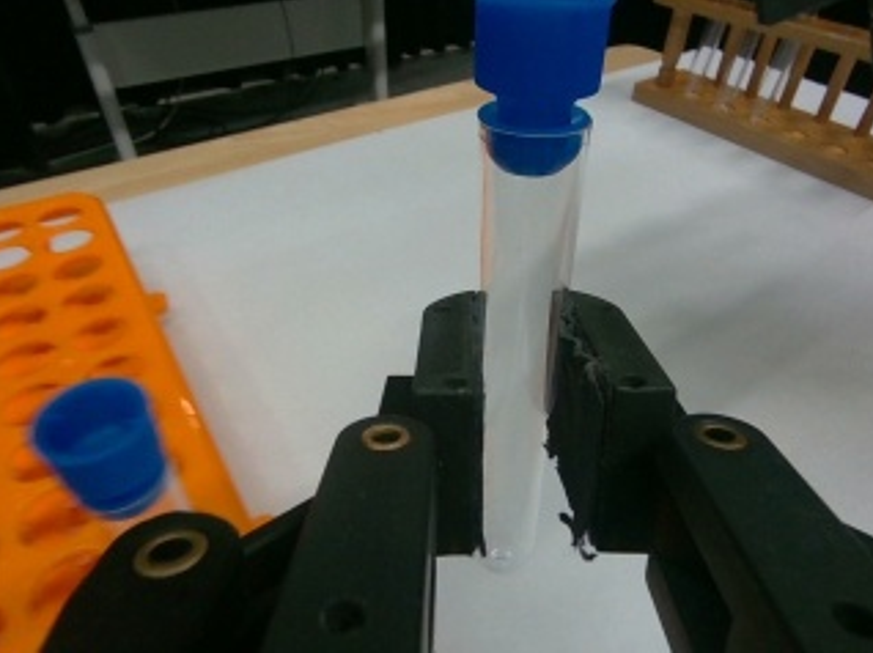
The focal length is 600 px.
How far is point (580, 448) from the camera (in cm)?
8.3
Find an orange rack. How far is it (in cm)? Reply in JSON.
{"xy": [17, 311], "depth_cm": 21.1}
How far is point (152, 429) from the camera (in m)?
0.092
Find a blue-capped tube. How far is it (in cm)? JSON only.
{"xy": [539, 42], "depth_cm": 5.9}
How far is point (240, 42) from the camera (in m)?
1.604
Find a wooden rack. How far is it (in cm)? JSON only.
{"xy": [726, 102], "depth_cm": 47.1}
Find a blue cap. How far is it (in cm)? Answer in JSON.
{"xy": [94, 432], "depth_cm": 9.0}
